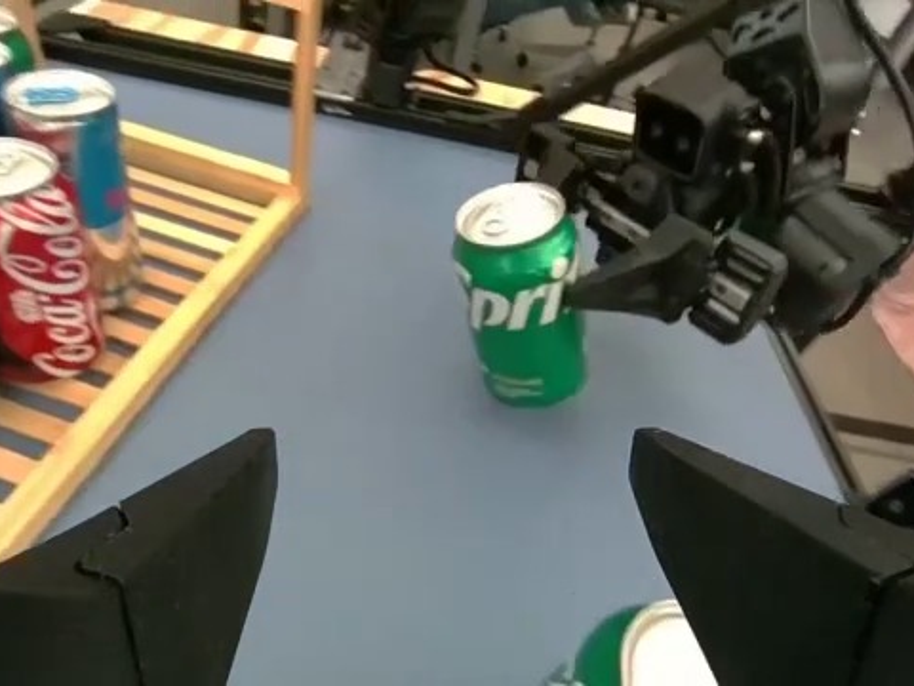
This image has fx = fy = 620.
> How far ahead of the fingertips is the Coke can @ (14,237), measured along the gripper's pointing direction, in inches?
7.4
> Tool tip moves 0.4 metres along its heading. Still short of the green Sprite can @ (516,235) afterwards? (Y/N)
N
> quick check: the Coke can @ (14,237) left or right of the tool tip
left
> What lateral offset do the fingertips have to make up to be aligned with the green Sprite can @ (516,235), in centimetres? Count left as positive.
-4.8
